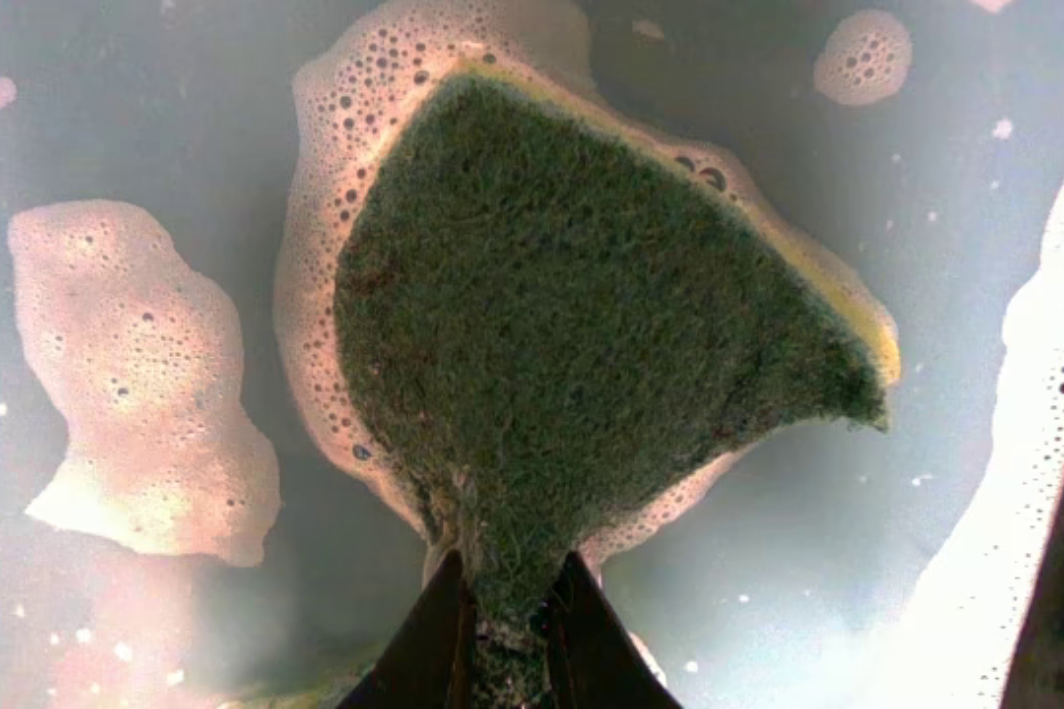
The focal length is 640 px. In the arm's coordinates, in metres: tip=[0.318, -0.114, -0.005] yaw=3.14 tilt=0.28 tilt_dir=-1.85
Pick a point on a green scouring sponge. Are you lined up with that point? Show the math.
Green scouring sponge: pixel (588, 333)
Going straight down, the gripper lands at: (504, 582)
Error right in the picture ≈ 0.009 m
Error up in the picture ≈ 0.039 m
Picture right, in the arm's axes = (cos(yaw), sin(yaw)) = (cos(3.14), sin(3.14)) = (-1.000, 0.002)
Picture up, in the arm's axes = (-sin(yaw), cos(yaw)) = (-0.002, -1.000)
Move = error right * picture right + error up * picture up = 0.009 * (-1.000, 0.002) + 0.039 * (-0.002, -1.000) = (-0.009, -0.039) m
New position = tip + move = (0.318, -0.114) + (-0.009, -0.039) = (0.309, -0.153) m
Length of the move = sqrt((-0.009)^2 + (-0.039)^2) = 0.040 m
Lined up (within 0.02 m)? 0.040 >= 0.02, so no
